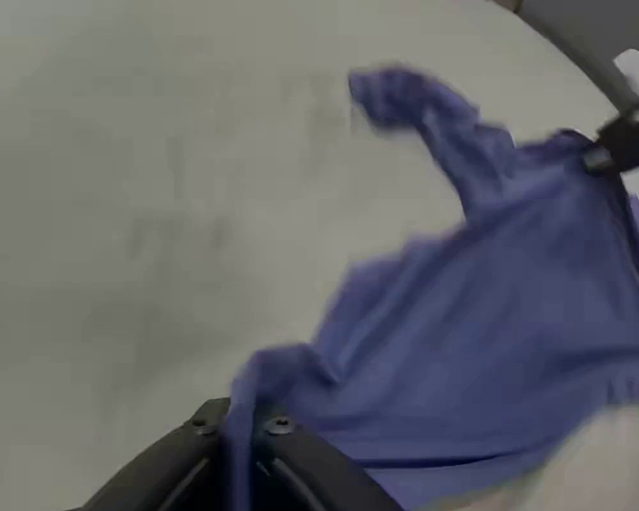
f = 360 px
Please tell me whether the spot at pixel (x=396, y=156) or the spot at pixel (x=50, y=454) is farther from the camera. The spot at pixel (x=396, y=156).
What's the z-distance of the spot at pixel (x=41, y=86) from the camera? Round it. Roughly 29 cm from the viewpoint.
Need depth of the spot at pixel (x=253, y=94) from the camera. Round it. 35 cm from the camera.
20 cm — is the spot at pixel (x=387, y=118) closer than that to the camera? Write 1 for yes and 0 for no. 0
Need the farther of the spot at pixel (x=41, y=306) and the spot at pixel (x=414, y=228) from the camera. Farther: the spot at pixel (x=414, y=228)
How far is it from the spot at pixel (x=396, y=156) over to the spot at pixel (x=253, y=94)? Round it. I get 16 cm.
